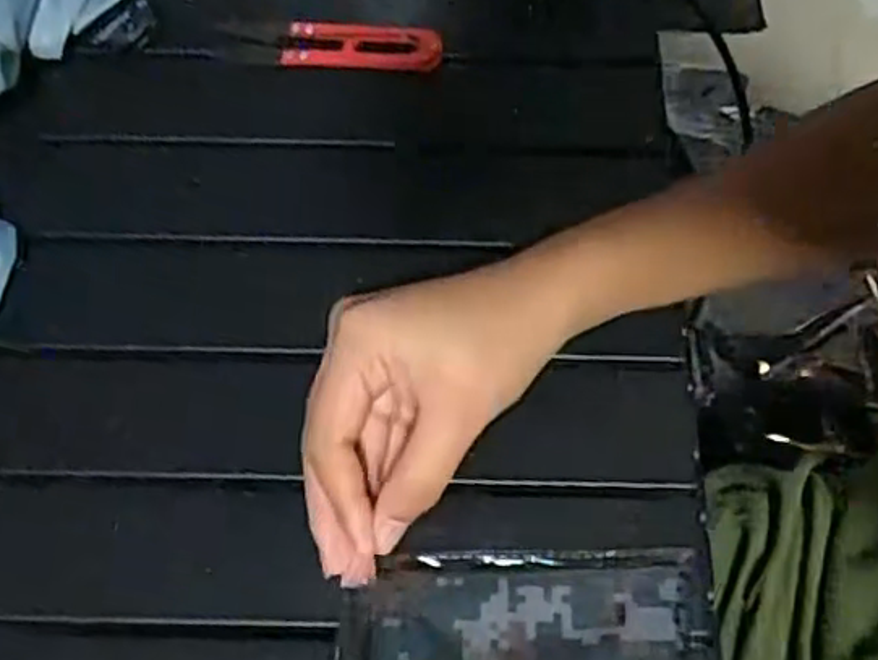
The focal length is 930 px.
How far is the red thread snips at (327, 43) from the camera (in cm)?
46.6
